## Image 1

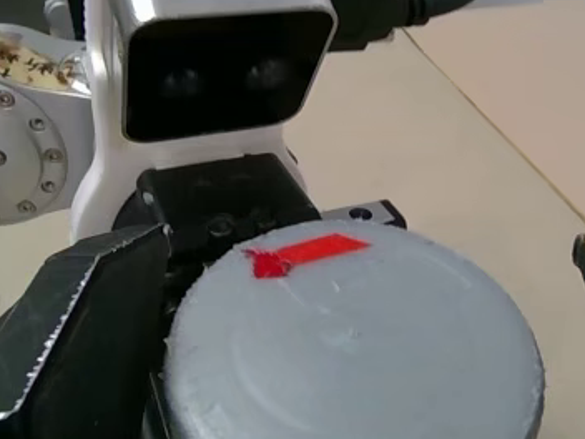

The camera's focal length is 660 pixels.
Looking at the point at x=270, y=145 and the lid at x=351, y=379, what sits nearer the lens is the lid at x=351, y=379.
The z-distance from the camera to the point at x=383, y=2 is 15 centimetres.
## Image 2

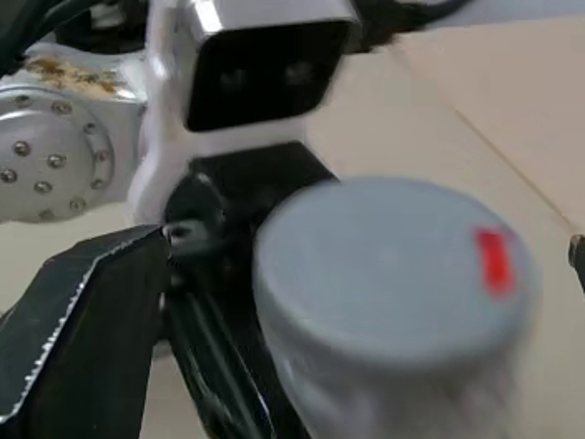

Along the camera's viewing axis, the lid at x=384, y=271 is 10 centimetres out.
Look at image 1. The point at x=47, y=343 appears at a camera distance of 6 centimetres.
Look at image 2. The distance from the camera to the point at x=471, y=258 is 10 centimetres.
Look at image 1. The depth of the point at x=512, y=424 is 8 centimetres.
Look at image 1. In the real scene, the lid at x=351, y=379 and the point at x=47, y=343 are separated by 3 centimetres, point to point.
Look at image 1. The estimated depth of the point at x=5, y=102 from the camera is 19 centimetres.
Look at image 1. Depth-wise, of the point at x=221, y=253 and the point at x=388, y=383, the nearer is the point at x=388, y=383.
